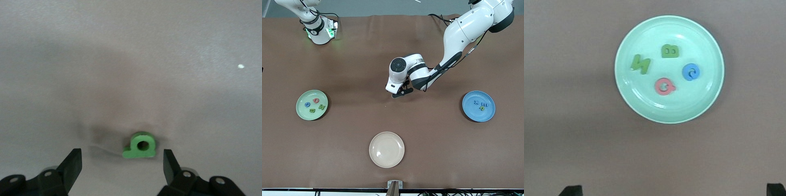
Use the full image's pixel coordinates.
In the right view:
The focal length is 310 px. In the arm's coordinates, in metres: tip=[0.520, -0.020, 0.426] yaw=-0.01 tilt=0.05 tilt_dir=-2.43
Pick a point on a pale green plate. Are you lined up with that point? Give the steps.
Pale green plate: pixel (630, 100)
Where the gripper would land: (695, 75)
Offset right in the image ≈ -0.122 m
Offset up in the image ≈ -0.045 m
Image right, in the arm's axes = (cos(yaw), sin(yaw)) = (cos(-0.01), sin(-0.01)) = (1.000, -0.010)
Image up, in the arm's axes = (-sin(yaw), cos(yaw)) = (0.010, 1.000)
Move = offset right × image right + offset up × image up = -0.122 × (1.000, -0.010) + (-0.045) × (0.010, 1.000) = (-0.122, -0.044) m
Goal = tip + move = (0.520, -0.020) + (-0.122, -0.044) = (0.398, -0.064) m
Length of the move = √((-0.122)² + (-0.044)²) = 0.130 m
Lined up (within 0.02 m)? 0.130 ≥ 0.02, so no
